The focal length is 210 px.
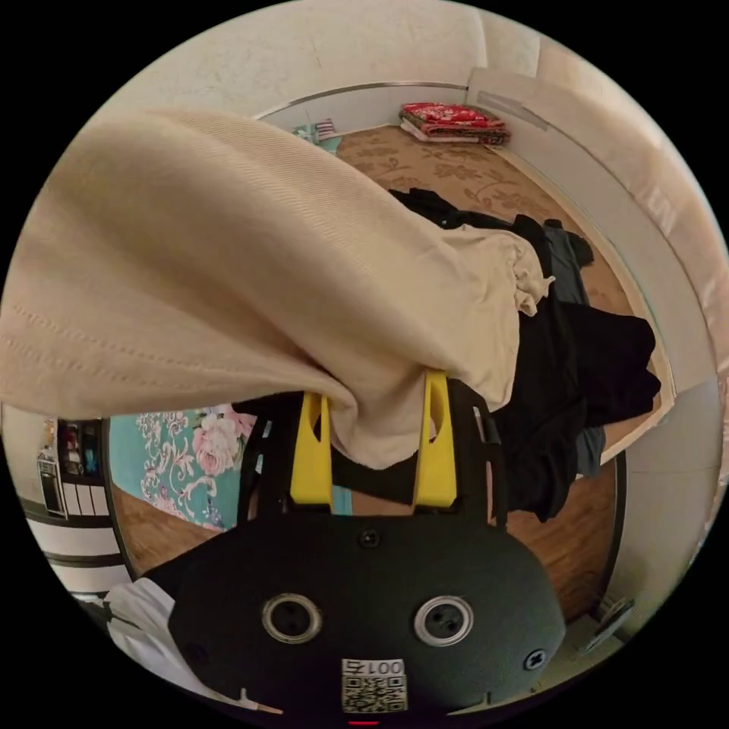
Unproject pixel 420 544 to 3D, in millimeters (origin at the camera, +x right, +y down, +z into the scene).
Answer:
(13, 43, 42)

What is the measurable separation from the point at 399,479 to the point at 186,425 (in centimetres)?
58.2

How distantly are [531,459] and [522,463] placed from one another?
0.02m

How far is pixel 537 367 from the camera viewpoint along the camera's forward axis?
310 mm

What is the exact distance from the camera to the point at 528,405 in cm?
30.0

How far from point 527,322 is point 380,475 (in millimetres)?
389

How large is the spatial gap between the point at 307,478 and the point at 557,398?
1.360ft

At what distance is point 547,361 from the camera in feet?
1.00

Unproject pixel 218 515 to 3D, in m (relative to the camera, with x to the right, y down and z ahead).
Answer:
(-0.358, 0.348, 0.370)

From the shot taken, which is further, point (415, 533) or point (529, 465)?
point (529, 465)

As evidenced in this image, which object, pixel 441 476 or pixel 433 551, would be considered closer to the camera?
pixel 433 551

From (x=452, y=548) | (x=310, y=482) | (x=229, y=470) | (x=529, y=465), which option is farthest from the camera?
(x=229, y=470)

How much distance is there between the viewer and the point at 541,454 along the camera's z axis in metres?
0.27

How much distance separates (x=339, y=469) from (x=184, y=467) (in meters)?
0.47

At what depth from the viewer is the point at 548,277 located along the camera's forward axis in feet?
1.09

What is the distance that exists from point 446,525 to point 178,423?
0.72 m

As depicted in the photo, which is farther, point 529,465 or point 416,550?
point 529,465

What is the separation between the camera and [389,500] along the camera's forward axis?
1.069 ft

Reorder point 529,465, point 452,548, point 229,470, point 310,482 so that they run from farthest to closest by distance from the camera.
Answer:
point 229,470, point 529,465, point 310,482, point 452,548

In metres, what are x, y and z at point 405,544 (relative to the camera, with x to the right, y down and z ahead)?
(0.010, 0.043, 0.043)

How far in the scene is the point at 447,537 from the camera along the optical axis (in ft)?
0.14

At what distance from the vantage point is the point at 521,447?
0.938 feet

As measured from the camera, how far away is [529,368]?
31.4 cm
